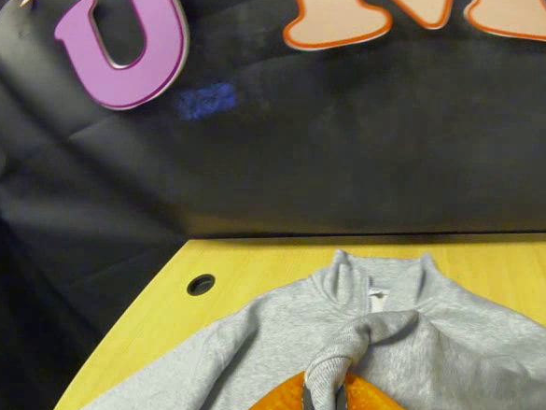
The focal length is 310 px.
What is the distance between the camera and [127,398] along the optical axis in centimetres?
28.9

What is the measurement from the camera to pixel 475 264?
1.163ft

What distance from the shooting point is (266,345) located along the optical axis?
0.34 meters

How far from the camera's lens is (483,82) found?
281 millimetres

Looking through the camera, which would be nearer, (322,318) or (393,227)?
(322,318)

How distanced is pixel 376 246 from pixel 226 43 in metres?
0.42

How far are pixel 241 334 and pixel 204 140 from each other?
1.052ft

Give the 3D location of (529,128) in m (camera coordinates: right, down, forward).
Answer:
(0.327, -0.136, 0.279)

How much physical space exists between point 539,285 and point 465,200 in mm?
179

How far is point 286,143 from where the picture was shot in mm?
422

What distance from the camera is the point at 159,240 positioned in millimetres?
630

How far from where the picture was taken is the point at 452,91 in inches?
12.00

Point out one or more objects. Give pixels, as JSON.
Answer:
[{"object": "grey sweatshirt", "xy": [471, 362]}]

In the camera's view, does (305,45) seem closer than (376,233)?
Yes

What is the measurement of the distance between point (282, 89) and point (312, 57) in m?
0.06

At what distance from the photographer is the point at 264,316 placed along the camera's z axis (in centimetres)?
37.3

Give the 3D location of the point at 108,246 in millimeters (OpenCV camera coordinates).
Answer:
(-385, 90, 617)

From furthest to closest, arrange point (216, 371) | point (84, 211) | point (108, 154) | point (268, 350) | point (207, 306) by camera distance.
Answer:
1. point (84, 211)
2. point (108, 154)
3. point (207, 306)
4. point (268, 350)
5. point (216, 371)
